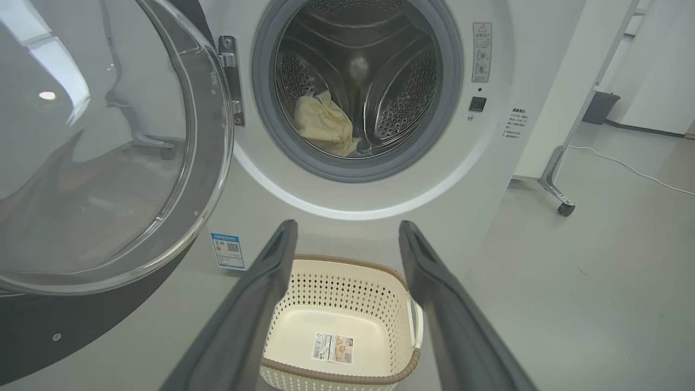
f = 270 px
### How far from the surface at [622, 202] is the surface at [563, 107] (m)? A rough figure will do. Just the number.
0.62

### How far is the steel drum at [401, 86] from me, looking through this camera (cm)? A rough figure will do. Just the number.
68

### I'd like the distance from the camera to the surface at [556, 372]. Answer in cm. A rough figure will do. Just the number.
52

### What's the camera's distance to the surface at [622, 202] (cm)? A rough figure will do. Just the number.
121

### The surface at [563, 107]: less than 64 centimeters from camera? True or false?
False.

